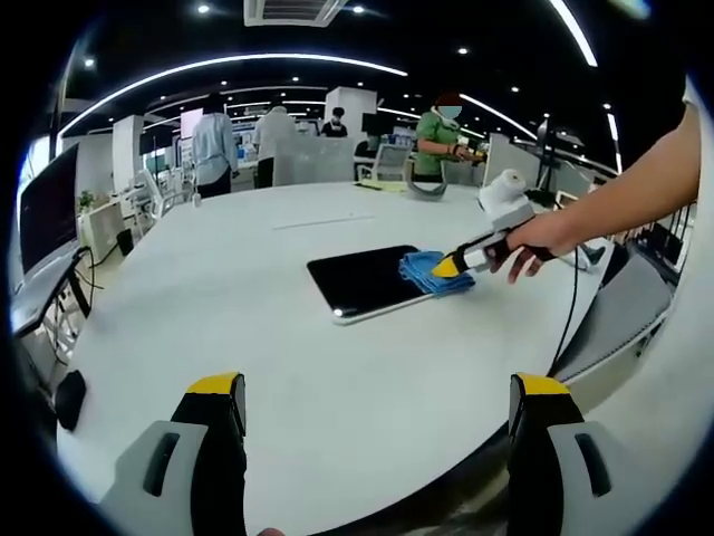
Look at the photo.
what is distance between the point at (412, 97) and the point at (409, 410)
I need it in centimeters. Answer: That's roughly 692.4 cm.
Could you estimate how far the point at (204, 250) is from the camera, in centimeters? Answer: Around 43.6 cm.
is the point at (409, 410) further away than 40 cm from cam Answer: No.
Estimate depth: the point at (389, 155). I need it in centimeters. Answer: Somewhere near 268.0 cm.
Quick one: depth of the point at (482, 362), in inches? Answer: Estimated at 9.7 in.
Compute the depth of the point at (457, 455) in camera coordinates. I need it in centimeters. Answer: It's about 15.1 cm away.
